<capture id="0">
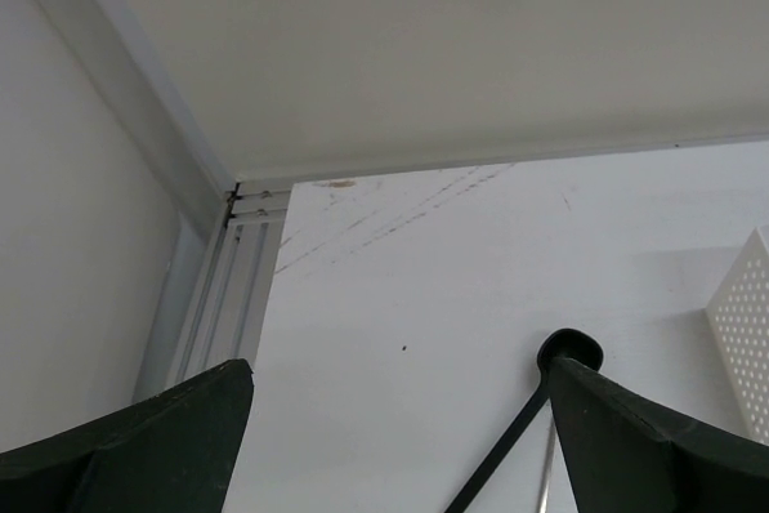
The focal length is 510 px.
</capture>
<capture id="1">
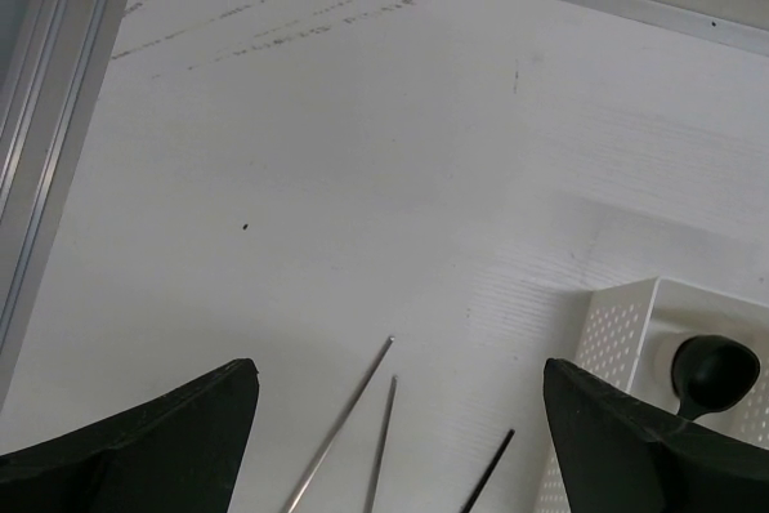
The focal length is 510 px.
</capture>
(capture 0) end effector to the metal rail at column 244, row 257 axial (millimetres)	308
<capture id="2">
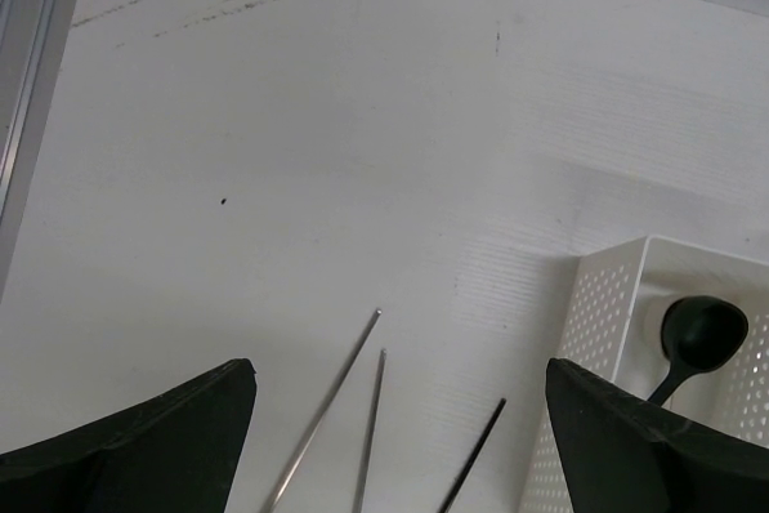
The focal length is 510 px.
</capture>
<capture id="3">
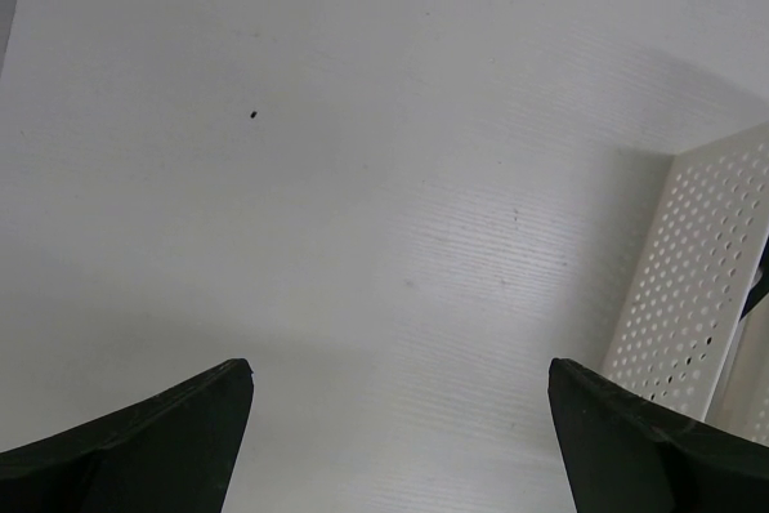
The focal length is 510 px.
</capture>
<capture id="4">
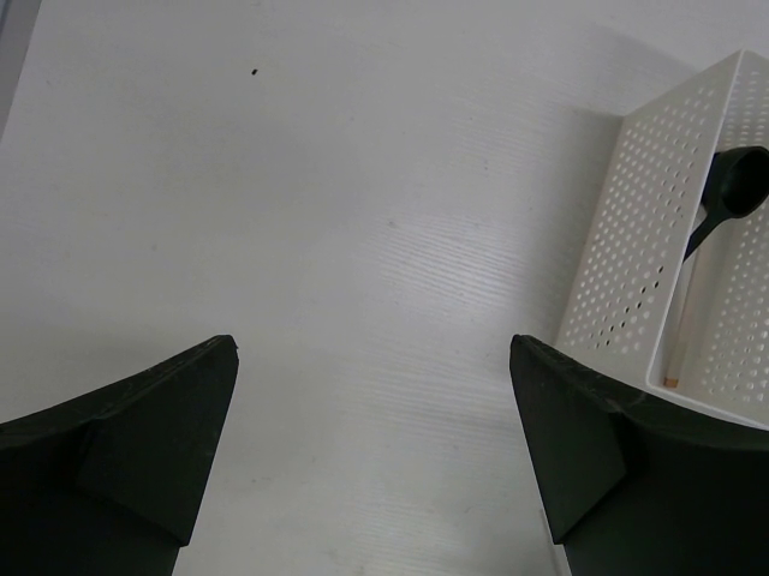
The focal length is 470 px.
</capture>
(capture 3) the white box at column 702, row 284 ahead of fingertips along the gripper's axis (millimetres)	102
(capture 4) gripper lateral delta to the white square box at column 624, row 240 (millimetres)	right: 160
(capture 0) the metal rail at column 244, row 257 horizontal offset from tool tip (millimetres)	left: 177
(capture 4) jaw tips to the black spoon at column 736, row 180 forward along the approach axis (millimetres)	180
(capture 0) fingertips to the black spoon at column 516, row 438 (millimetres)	239
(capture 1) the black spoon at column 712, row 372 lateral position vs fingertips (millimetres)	right: 187
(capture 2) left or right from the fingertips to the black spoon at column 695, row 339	right
